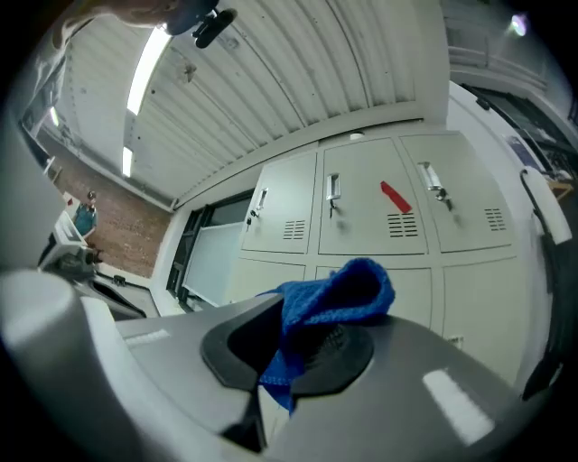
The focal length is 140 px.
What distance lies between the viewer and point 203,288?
5.535 ft

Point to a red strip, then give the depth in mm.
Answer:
(395,198), 300 mm

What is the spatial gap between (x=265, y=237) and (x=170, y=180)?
3.525 m

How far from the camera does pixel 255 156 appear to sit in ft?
5.476

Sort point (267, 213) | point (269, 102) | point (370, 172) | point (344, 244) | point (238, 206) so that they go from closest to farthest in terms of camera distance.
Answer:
1. point (344, 244)
2. point (370, 172)
3. point (267, 213)
4. point (269, 102)
5. point (238, 206)

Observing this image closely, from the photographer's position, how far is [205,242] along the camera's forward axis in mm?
2154

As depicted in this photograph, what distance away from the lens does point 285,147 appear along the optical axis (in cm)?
141.3

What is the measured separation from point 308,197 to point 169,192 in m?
4.283

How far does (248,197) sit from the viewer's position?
82.53 inches

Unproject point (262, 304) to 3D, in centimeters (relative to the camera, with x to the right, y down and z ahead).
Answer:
(-1.9, 4.9, 8.1)

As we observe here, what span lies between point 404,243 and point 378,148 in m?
0.338

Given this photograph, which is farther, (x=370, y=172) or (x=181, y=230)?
(x=181, y=230)

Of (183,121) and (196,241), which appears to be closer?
(183,121)

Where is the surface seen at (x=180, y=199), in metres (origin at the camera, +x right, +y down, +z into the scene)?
(-3.122, -0.813, 3.170)

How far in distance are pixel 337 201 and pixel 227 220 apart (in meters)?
2.163

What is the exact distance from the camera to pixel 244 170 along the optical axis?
5.762 feet

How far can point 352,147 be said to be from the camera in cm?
43.7

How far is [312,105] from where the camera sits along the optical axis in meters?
1.073
